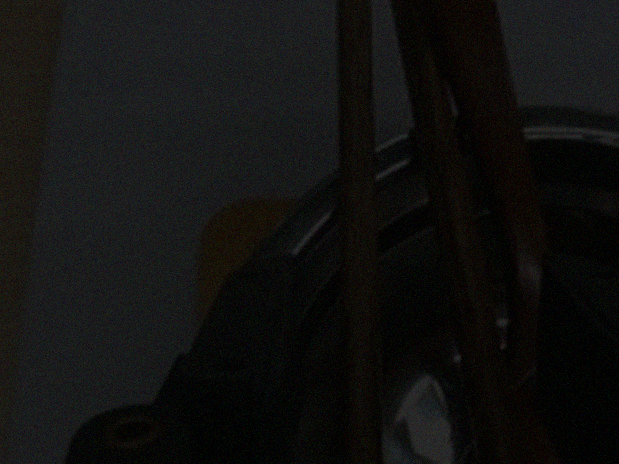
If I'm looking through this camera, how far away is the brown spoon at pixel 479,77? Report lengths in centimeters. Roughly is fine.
12 centimetres
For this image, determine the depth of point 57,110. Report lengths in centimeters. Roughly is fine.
20 centimetres
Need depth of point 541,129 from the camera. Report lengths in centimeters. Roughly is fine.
14 centimetres
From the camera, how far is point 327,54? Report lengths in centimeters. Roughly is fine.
22 centimetres
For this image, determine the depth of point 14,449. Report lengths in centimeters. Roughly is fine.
16 centimetres
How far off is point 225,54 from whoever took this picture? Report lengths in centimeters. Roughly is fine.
21 centimetres
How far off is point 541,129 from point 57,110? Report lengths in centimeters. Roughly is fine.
13 centimetres
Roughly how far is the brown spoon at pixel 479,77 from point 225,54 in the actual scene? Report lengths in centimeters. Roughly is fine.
11 centimetres
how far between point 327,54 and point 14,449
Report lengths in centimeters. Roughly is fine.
14 centimetres
